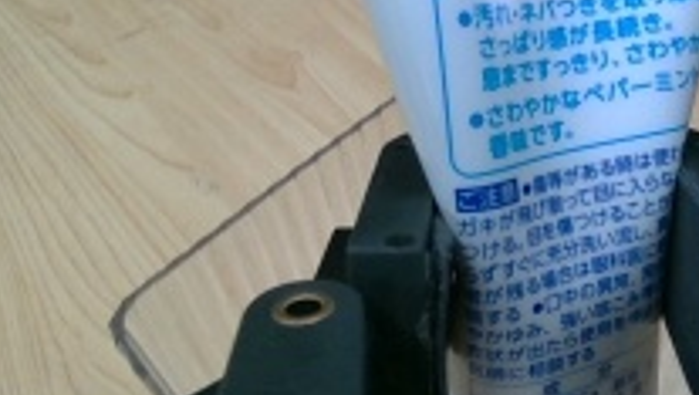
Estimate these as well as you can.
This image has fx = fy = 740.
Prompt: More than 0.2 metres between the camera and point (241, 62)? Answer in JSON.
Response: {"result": true}

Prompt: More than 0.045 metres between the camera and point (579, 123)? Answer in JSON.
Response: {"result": true}

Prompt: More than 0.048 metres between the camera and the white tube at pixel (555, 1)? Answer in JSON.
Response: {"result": true}

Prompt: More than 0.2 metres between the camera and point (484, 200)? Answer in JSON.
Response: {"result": false}

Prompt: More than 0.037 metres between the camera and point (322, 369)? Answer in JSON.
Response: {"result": true}

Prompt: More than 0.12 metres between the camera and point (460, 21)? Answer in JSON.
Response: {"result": false}

